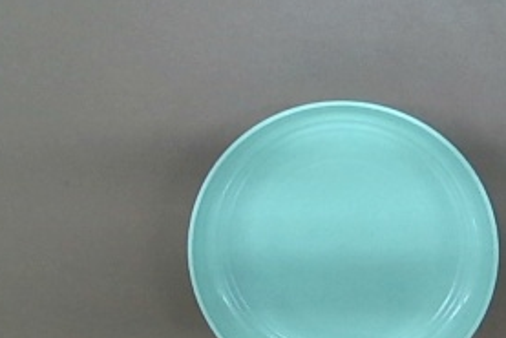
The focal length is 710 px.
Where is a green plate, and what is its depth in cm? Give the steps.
Location: (344, 243)
Endpoints: (189, 251), (497, 251)
Apparent size = 497 - 189 = 308 px
Actual size ≈ 19.9 cm
Distance = focal length * actual size / apparent size = 710 * 19.9 / 308 = 45.9 cm
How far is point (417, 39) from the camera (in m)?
0.457
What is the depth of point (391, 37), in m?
0.458
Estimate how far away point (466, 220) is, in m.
0.459
